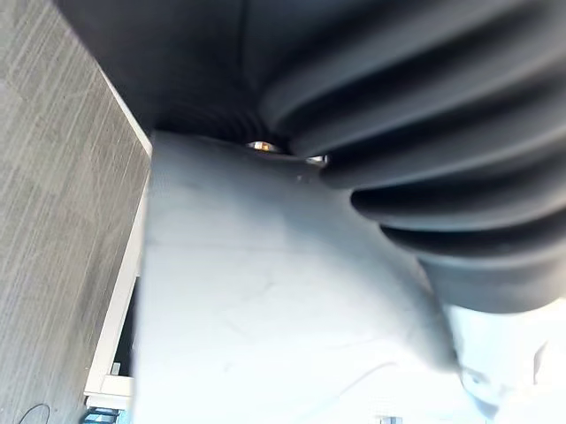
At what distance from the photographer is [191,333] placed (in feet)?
0.21

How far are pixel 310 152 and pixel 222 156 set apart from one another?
28mm

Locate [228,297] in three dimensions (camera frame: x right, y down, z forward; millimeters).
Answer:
(-16, 20, 69)

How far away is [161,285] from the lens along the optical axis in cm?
6.5

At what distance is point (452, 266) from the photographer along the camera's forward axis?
0.07 m

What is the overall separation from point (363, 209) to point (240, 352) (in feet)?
0.15

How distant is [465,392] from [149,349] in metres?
0.09

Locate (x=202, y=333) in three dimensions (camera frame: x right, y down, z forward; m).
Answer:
(-0.022, 0.028, 0.065)

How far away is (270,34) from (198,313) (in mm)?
62

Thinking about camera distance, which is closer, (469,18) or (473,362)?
(469,18)

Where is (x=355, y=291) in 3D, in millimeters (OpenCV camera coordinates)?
(20, 22, 81)

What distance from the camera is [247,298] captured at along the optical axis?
0.07 meters

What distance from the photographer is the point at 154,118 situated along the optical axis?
2.94 inches

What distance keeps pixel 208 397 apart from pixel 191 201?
48 mm

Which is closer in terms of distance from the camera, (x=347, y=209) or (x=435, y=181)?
(x=435, y=181)

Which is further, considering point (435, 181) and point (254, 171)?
point (254, 171)

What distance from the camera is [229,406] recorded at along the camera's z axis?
0.06 metres

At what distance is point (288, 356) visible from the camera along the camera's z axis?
69 mm

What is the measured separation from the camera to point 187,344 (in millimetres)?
64

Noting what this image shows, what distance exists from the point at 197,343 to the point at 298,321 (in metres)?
0.03

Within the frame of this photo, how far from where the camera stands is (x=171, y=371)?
0.201ft
